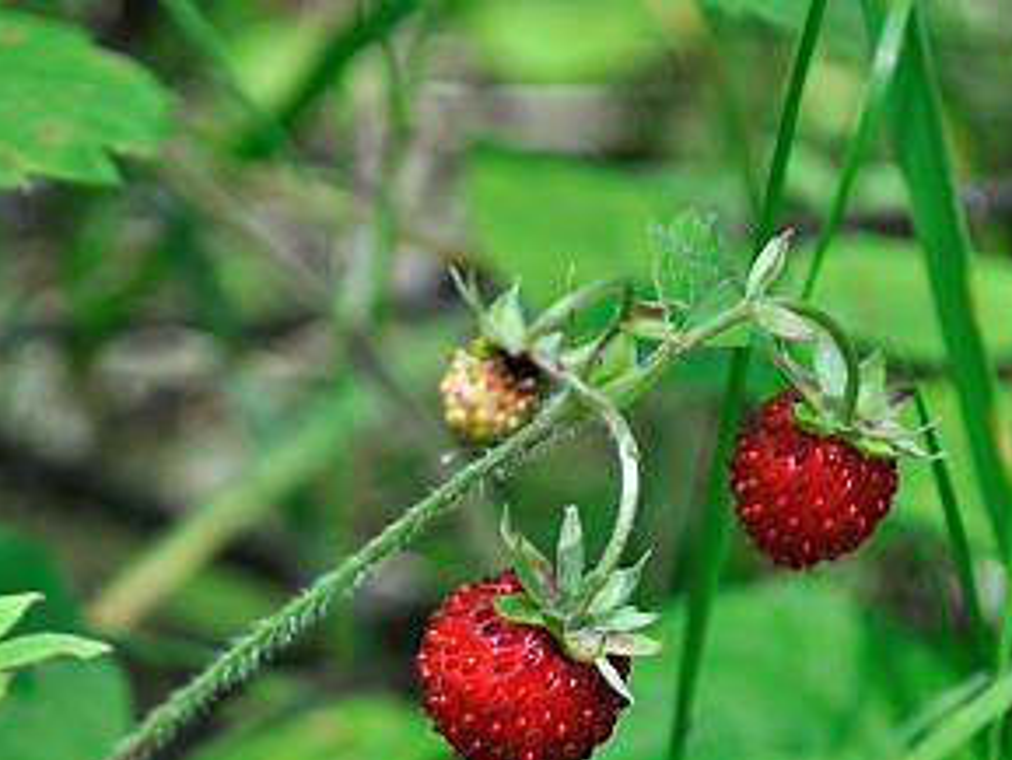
Estimate how far from the lens the strawberry stem @ (x=313, y=611) is.
18.0 centimeters
Find the depth of pixel (x=772, y=716).
25.0 centimeters
For pixel (x=632, y=344) and pixel (x=491, y=173), which is farther from the camera?
pixel (x=491, y=173)
What distance is there between the wild strawberry @ (x=534, y=660) and the strawberry stem @ (x=313, y=611)?
1.4 centimeters
depth of the wild strawberry @ (x=534, y=660)
17.6 centimeters
Depth reading at pixel (x=807, y=639)?
25.7 centimeters
